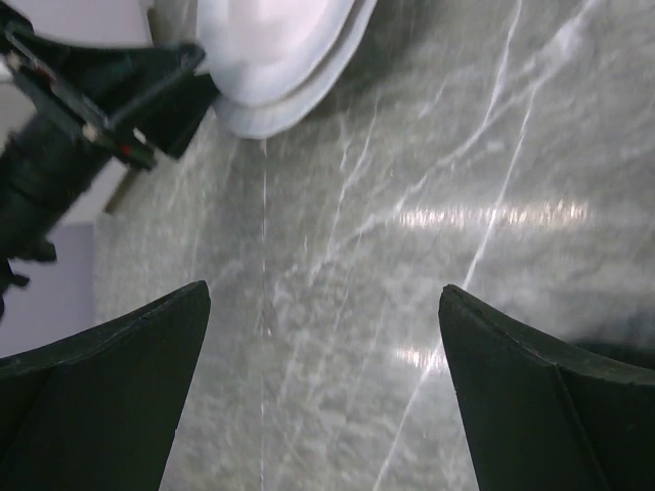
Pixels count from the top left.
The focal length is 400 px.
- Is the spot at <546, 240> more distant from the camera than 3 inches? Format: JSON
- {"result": true}
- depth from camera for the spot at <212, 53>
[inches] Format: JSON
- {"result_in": 12.6}
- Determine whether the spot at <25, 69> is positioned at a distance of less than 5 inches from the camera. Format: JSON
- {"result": false}
